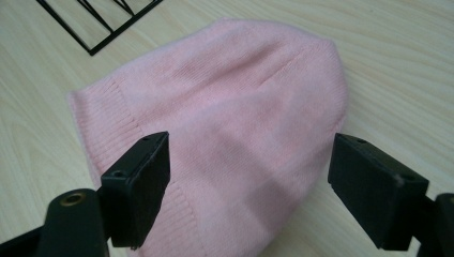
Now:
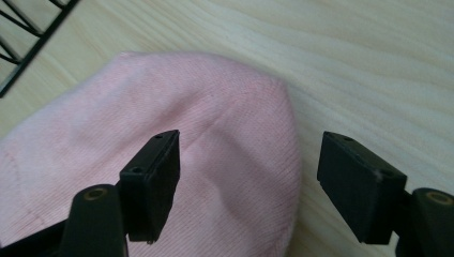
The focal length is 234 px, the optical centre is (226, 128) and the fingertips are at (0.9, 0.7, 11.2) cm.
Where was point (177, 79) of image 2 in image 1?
[265, 33]
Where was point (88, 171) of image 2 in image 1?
[182, 96]
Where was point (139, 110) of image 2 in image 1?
[238, 50]
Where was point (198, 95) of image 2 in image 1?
[279, 44]
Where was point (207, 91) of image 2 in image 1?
[286, 42]
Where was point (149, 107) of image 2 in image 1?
[245, 48]
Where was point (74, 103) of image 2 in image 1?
[185, 44]
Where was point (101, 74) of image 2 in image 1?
[208, 28]
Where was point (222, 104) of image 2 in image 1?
[294, 51]
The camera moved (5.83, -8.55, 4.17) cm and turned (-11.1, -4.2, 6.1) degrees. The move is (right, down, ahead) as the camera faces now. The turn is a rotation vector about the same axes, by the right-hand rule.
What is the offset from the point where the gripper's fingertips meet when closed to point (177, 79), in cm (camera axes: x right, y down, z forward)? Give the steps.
In image 1: (265, 33)
Lens distortion: small
Without the rotation = (265, 33) rotated by (11.1, 4.2, -6.1) degrees = (274, -32)
Shift in y = -32 - 79 = -111 px
Pixels from centre = -32 - 128 = -160 px
Depth = (focal length * move down - pixels from centre * move ahead) / shift = (234 * (-8.55) - (-160) * 4.17) / (-111) = (-2000.7 - (-667.2)) / (-111) = -1333.5 / (-111) = 12.0 cm
Right of the camera = (x - centre x) * depth / focal length = (177 - 226) * 12.0 / 234 = -2.5 cm
Down from the camera = (y - centre y) * depth / focal length = (79 - 128) * 12.0 / 234 = -2.5 cm
From the fingertips = (right, down, depth) - fingertips = (-2.5, -2.5, 12.0) - (0.9, 0.7, 11.2) = (-3.4, -3.2, 0.8) cm
Between the fingers? no
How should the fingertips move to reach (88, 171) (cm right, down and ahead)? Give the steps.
In image 1: (182, 96)
Lens distortion: small
Without the rotation = (182, 96) rotated by (11.1, 4.2, -6.1) degrees = (192, 53)
Shift in y = 53 - 171 = -118 px
Pixels from centre = 53 - 128 = -75 px
Depth = (focal length * move down - pixels from centre * move ahead) / shift = (234 * (-8.55) - (-75) * 4.17) / (-118) = (-2000.7 - (-312.75)) / (-118) = -1687.95 / (-118) = 14.3 cm
Right of the camera = (x - centre x) * depth / focal length = (88 - 226) * 14.3 / 234 = -8.4 cm
Down from the camera = (y - centre y) * depth / focal length = (171 - 128) * 14.3 / 234 = 2.6 cm
From the fingertips = (right, down, depth) - fingertips = (-8.4, 2.6, 14.3) - (0.9, 0.7, 11.2) = (-9.3, 1.9, 3.1) cm
Between the fingers? no
